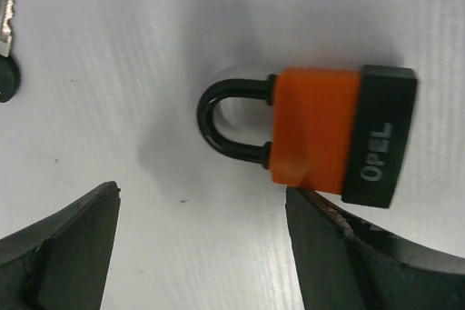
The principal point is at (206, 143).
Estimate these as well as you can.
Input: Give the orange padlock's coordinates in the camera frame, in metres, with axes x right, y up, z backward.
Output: (0.041, 0.007, -0.109)
